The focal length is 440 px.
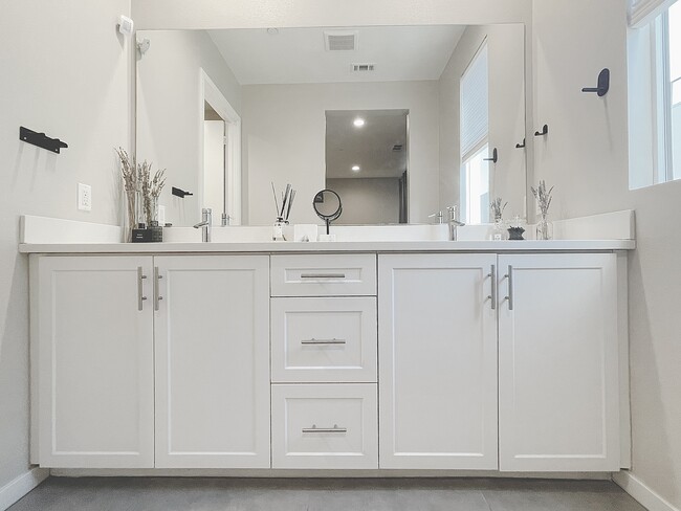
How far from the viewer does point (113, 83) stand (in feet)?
6.79

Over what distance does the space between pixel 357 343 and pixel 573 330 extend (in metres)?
0.76

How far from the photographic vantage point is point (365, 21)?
87.1 inches

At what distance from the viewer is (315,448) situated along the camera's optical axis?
157cm

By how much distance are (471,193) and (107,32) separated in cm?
186

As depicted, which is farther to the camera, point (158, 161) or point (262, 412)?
point (158, 161)

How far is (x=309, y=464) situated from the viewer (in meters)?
1.56

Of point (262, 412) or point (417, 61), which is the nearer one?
point (262, 412)

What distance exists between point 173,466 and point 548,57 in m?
2.34

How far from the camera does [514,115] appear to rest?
2.20 m

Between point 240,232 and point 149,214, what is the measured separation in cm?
44

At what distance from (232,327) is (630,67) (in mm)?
1650

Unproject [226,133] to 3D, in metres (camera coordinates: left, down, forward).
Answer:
(0.58, -0.62, 2.26)

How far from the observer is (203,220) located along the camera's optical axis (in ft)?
6.93

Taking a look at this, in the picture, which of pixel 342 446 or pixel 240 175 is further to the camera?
pixel 240 175

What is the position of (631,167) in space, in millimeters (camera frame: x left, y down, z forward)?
(-1000, -305, 1521)

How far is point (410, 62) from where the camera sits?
224 cm

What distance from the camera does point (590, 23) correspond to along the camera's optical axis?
5.65 ft

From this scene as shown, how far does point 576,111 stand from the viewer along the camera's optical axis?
183cm

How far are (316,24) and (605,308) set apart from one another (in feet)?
5.98

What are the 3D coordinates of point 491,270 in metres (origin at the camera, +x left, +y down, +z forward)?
(-0.54, 0.05, 1.57)
